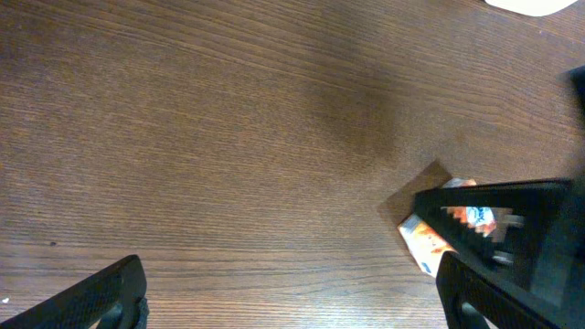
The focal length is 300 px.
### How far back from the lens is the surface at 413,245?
Around 25.4 centimeters.

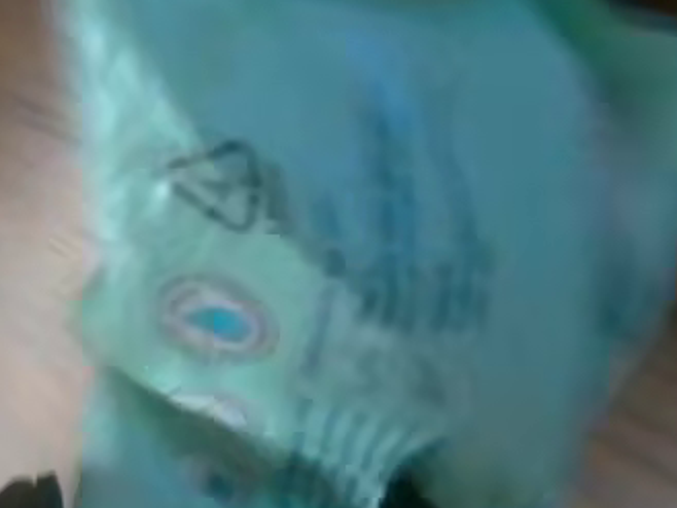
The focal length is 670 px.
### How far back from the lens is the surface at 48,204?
Around 14.2 centimeters.

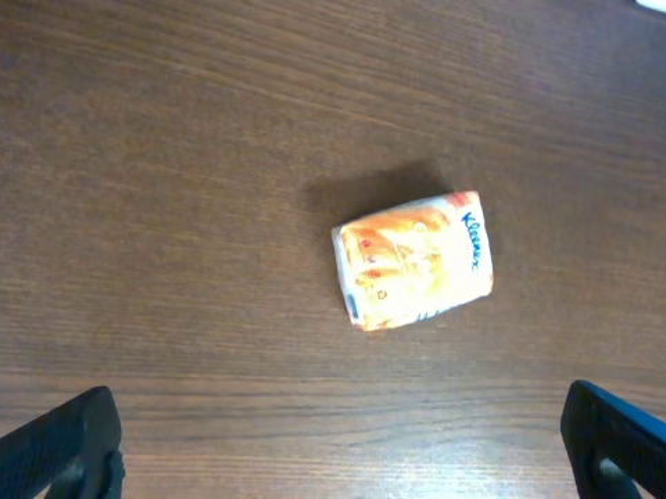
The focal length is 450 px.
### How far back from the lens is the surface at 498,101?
Around 25.6 centimeters.

